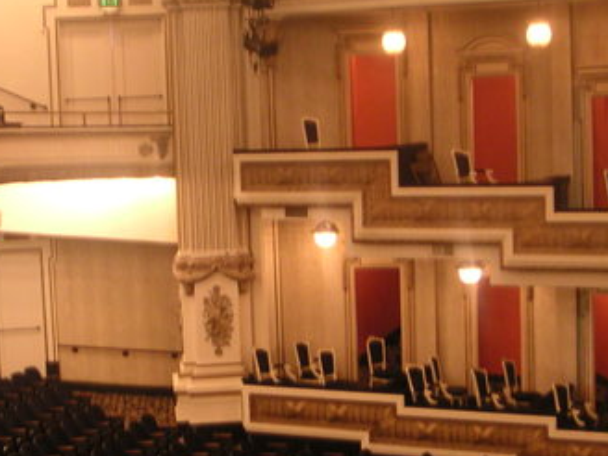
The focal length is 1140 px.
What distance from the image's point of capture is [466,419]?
12.0 meters

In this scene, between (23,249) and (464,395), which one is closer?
(464,395)

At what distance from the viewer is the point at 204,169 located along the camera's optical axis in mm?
12949

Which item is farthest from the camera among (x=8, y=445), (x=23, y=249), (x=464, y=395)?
(x=23, y=249)

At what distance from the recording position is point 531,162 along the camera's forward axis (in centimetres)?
1333

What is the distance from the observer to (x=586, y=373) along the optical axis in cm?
1309

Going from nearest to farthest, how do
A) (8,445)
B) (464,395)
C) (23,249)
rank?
(8,445) → (464,395) → (23,249)

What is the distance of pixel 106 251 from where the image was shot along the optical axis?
15646mm

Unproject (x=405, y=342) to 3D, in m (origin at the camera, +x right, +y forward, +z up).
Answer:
(1.21, 13.76, -1.37)

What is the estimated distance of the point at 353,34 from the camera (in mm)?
13703

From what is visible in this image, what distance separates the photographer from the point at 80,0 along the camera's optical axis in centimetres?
1491

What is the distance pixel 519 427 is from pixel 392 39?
171 inches

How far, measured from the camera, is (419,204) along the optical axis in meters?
12.0

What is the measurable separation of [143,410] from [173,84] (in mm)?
4333

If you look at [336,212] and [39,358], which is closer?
[336,212]

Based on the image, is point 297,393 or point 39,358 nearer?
point 297,393

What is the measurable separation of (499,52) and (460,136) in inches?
41.8

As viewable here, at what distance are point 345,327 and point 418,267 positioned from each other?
1.17 meters

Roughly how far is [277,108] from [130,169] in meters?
1.94

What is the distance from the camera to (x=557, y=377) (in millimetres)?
13169

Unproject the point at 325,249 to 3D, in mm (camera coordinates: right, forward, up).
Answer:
(257, 13873, -259)

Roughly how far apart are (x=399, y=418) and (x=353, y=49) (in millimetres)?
4458

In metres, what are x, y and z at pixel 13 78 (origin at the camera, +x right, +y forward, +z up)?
(-3.87, 15.12, 1.99)
